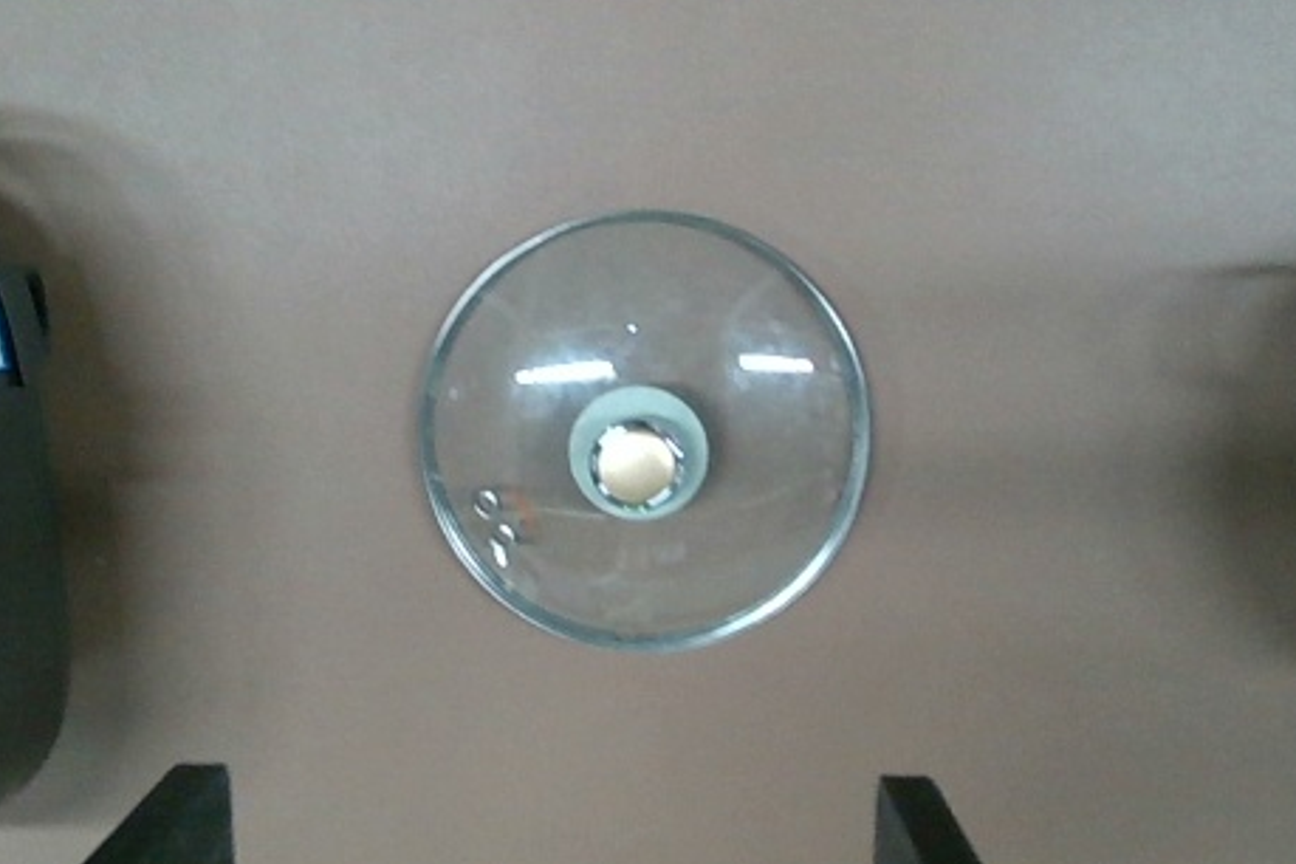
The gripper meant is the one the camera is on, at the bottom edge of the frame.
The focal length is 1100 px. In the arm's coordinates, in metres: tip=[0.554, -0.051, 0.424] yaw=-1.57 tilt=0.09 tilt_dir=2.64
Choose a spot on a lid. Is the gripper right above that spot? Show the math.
Lid: pixel (639, 464)
Going straight down, the gripper lands at: (636, 422)
Offset right in the image ≈ 0.002 m
Offset up in the image ≈ -0.018 m
Image right, in the arm's axes = (cos(yaw), sin(yaw)) = (cos(-1.57), sin(-1.57)) = (0.001, -1.000)
Image up, in the arm's axes = (-sin(yaw), cos(yaw)) = (1.000, 0.001)
Move = offset right · image right + offset up · image up = 0.002 · (0.001, -1.000) + (-0.018) · (1.000, 0.001) = (-0.018, -0.002) m
Goal = tip + move = (0.554, -0.051) + (-0.018, -0.002) = (0.536, -0.053) m
Length of the move = √((-0.018)² + (-0.002)²) = 0.018 m
Lined up (within 0.02 m)? 0.018 < 0.02, so yes
